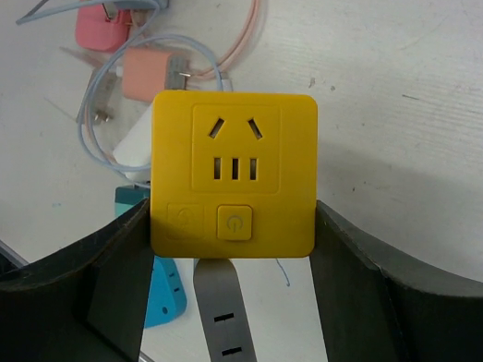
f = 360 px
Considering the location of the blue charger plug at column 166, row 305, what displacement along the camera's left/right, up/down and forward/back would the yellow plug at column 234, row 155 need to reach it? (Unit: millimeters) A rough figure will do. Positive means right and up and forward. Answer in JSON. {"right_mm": -56, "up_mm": -117, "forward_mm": 168}
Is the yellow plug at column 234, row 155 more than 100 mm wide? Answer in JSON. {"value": false}
